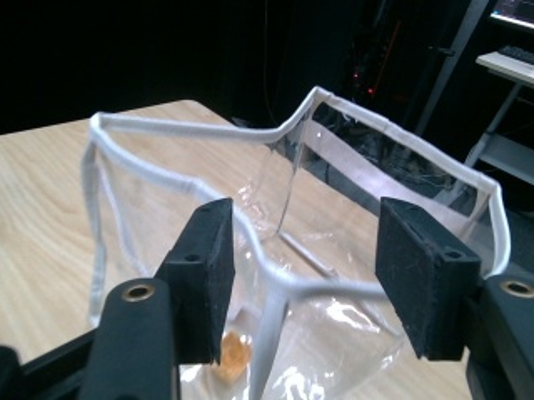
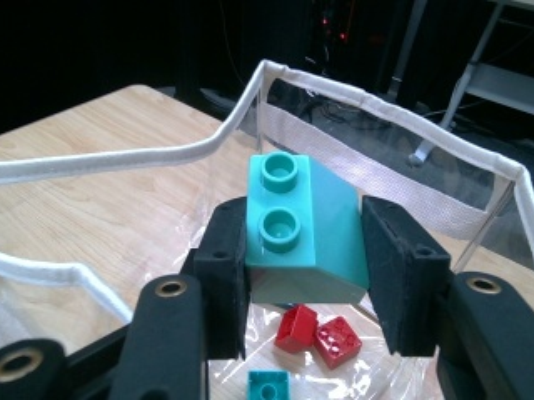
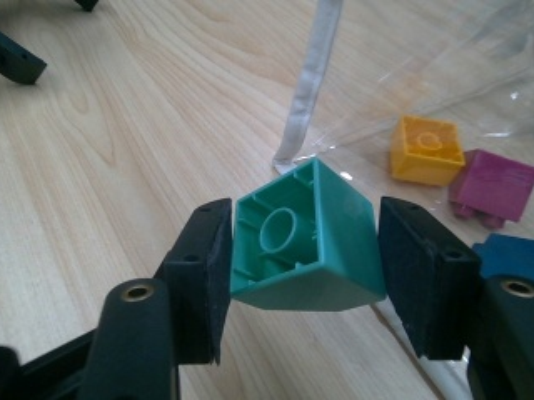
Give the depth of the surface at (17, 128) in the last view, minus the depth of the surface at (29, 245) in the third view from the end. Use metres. -0.186 meters.
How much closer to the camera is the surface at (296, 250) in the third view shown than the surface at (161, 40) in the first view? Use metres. 1.408 meters.
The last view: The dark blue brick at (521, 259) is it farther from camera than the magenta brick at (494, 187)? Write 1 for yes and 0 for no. 0
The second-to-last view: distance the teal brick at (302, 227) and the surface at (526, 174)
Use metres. Approximately 0.156 meters.
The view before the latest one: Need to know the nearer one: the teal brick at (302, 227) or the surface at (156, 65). The teal brick at (302, 227).
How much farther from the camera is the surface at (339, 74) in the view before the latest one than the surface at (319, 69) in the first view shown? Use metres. 0.429 meters.
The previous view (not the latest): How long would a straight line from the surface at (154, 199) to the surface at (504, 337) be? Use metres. Approximately 0.433 meters.
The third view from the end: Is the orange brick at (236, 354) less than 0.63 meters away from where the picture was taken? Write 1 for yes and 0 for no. 1
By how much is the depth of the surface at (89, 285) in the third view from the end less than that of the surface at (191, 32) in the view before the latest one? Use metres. 1.152 meters.
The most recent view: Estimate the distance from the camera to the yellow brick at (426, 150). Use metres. Approximately 0.188 meters.
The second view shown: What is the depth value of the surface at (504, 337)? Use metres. Approximately 0.054 meters.
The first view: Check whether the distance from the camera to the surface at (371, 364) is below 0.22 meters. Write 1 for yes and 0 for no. 0
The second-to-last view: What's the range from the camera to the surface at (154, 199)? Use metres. Approximately 0.450 meters.
